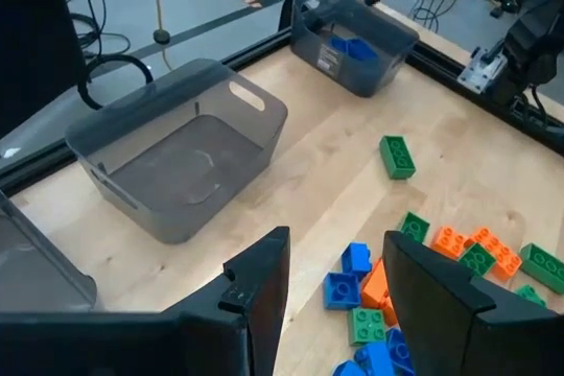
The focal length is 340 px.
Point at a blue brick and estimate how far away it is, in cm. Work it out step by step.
Pixel: (341, 282)
Endpoints: (324, 290), (359, 290)
Apparent span = 359 − 324 = 35 px
Real span ≈ 3.6 cm
Depth = focal length × real span ÷ apparent span = 340 × 3.6 ÷ 35 = 35.0 cm
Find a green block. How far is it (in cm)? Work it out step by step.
Pixel: (542, 266)
Endpoints: (540, 282), (555, 258)
Apparent span = √((555 − 540)² + (282 − 258)²) = 28 px
Real span ≈ 3.7 cm
Depth = focal length × real span ÷ apparent span = 340 × 3.7 ÷ 28 = 44.9 cm
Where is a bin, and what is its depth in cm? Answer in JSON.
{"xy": [173, 146], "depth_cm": 42.5}
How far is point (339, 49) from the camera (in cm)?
54.5
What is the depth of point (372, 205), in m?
0.446
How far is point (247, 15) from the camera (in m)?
2.212
